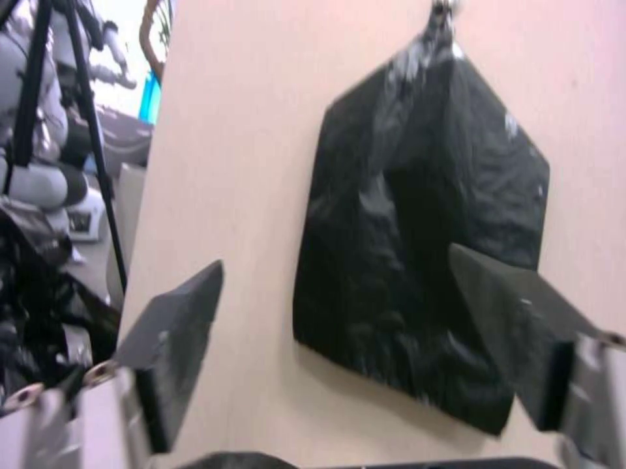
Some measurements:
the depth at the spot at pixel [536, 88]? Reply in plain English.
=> The spot at pixel [536, 88] has a depth from the camera of 38.5 cm.
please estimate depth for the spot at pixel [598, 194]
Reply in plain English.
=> The spot at pixel [598, 194] appears at a camera distance of 36.1 cm.
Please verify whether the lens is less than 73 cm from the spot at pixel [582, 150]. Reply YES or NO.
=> YES.
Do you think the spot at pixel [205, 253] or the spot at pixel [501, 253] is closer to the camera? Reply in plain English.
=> Between the spot at pixel [501, 253] and the spot at pixel [205, 253], the nearer to the camera turns out to be the spot at pixel [501, 253].
